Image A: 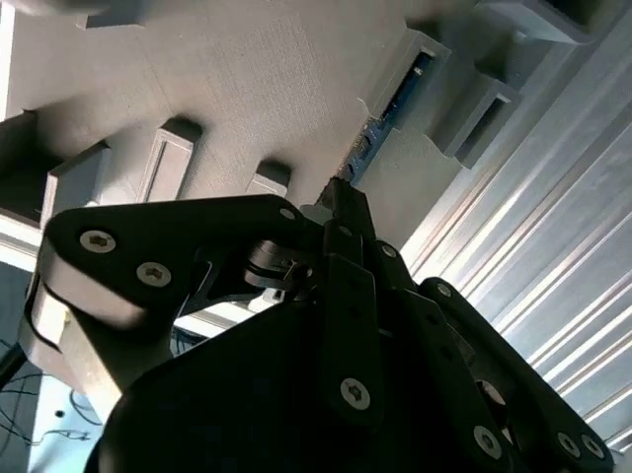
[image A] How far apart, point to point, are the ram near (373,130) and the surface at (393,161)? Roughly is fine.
0.03 metres

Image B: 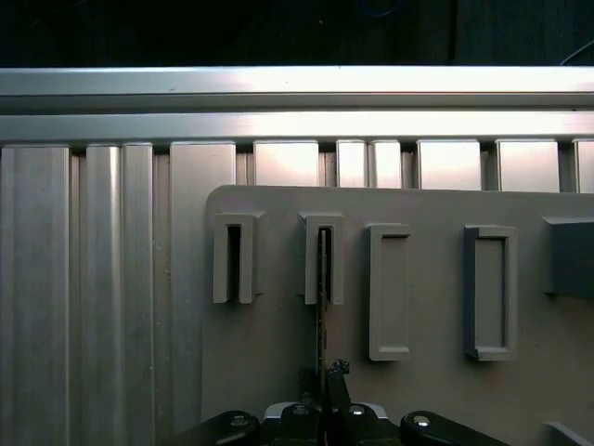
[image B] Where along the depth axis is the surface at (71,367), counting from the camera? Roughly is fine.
0.17 metres

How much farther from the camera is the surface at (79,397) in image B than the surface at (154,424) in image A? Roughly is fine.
0.11 metres

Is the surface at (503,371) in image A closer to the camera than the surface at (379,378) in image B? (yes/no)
Yes

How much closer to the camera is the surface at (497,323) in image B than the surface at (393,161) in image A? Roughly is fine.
0.03 metres

